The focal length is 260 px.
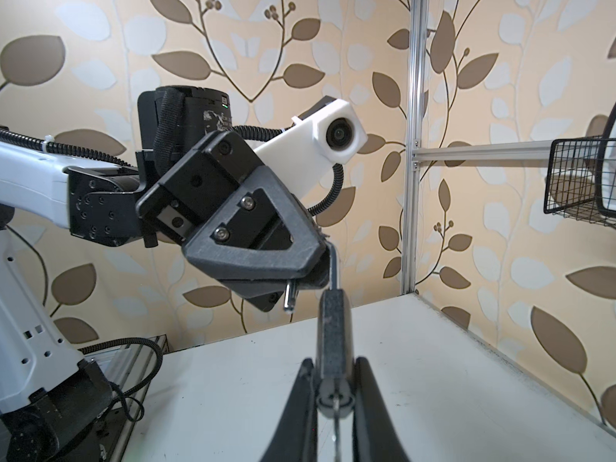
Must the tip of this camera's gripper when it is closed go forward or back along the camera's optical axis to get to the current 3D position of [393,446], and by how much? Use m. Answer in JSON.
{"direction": "back", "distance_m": 0.041}

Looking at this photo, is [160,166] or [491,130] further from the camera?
[491,130]

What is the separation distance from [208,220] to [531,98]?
61.6cm

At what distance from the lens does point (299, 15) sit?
63.3cm

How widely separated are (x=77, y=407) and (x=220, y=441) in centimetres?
19.5

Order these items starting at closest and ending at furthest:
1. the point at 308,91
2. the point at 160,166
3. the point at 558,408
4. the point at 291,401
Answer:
the point at 291,401, the point at 160,166, the point at 558,408, the point at 308,91

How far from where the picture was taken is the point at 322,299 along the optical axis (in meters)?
0.096

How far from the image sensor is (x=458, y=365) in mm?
520

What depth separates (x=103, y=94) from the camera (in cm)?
57.6

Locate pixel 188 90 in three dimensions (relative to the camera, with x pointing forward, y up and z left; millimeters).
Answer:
(215, 105, 93)

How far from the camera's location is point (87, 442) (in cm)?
38.6

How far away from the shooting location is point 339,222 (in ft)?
2.546

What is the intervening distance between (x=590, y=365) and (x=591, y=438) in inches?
4.21

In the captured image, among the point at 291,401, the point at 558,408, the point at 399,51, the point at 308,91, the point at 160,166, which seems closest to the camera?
the point at 291,401

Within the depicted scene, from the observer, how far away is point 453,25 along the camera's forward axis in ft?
1.991

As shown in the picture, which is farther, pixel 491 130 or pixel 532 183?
pixel 491 130

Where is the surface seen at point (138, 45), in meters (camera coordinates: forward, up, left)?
(0.572, 0.362, 0.347)

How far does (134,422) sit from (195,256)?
49.0cm

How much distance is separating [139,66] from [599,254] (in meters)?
0.927

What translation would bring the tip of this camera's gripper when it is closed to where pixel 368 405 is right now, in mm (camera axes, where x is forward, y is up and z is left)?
(-27, 5, -6)

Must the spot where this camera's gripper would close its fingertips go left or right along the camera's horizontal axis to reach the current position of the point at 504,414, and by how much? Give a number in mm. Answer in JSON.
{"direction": "right", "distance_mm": 323}

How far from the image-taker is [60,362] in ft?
1.184

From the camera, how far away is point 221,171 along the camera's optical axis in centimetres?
15.7

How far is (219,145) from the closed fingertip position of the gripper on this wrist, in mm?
123

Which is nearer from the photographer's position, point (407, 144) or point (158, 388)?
point (158, 388)

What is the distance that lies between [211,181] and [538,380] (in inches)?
26.91

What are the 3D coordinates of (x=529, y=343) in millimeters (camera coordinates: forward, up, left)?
(496, -220, -463)
